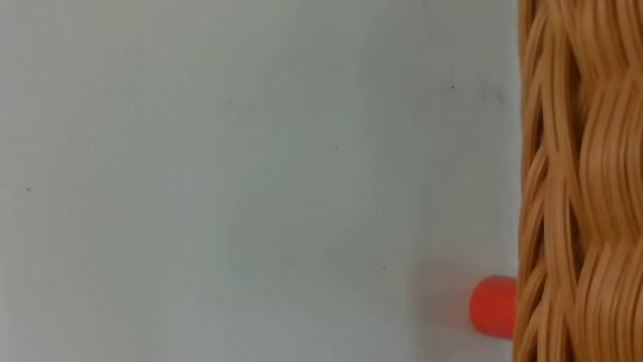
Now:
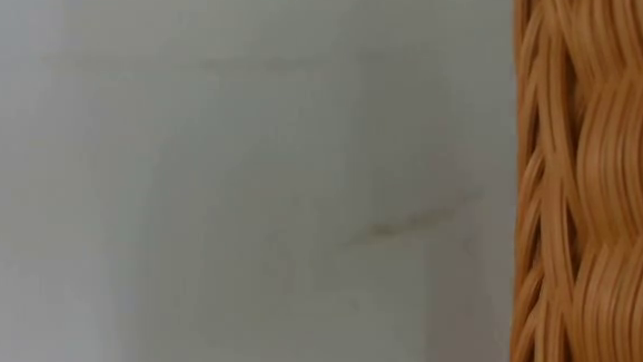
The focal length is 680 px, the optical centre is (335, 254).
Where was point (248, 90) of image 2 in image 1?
out of view
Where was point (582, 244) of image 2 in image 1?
moved
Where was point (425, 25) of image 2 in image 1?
out of view
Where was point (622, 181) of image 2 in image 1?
moved
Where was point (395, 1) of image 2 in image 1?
out of view
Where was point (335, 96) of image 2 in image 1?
out of view
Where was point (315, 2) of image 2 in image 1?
out of view
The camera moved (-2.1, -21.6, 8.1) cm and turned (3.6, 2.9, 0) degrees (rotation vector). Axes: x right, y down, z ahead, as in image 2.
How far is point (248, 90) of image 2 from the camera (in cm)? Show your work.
In image 1: out of view, so can't triangulate
Depth by eye ≈ 19.9 cm
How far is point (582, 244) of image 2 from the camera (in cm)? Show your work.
In image 1: it moved, so can't triangulate
Depth by eye ≈ 11.2 cm
